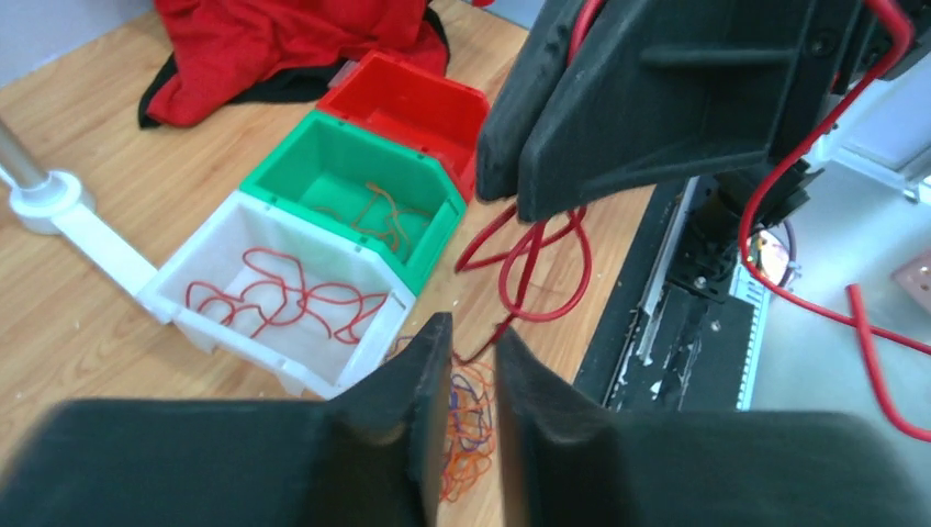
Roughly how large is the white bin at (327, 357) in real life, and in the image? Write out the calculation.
True size: about 18.6 cm
Edges: (180, 247), (388, 350)
Size in the image = sqrt((388 - 180)^2 + (350 - 247)^2) = 232 px
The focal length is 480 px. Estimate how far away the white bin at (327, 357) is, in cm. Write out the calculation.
Distance from the camera = focal length * true size / size in the image = 480 * 18.6 / 232 = 38.5 cm
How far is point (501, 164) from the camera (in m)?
0.08
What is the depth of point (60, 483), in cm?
3.1
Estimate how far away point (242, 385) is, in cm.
40.6
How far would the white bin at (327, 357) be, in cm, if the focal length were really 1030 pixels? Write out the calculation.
Distance from the camera = focal length * true size / size in the image = 1030 * 18.6 / 232 = 82.6 cm
